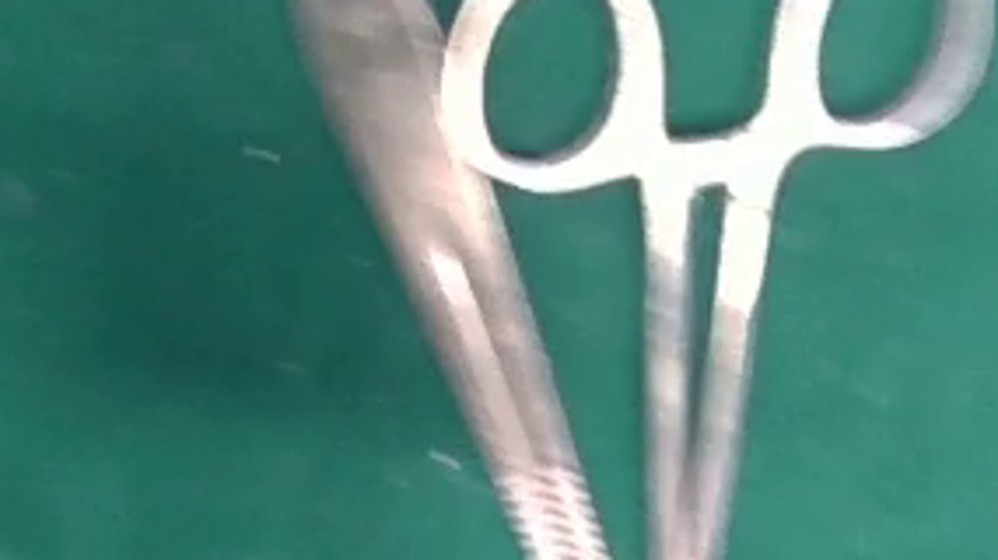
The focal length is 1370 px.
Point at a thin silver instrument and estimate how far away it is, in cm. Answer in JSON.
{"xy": [365, 22], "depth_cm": 13.5}
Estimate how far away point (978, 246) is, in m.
0.17
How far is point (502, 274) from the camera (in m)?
0.15
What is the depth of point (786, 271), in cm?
16.3
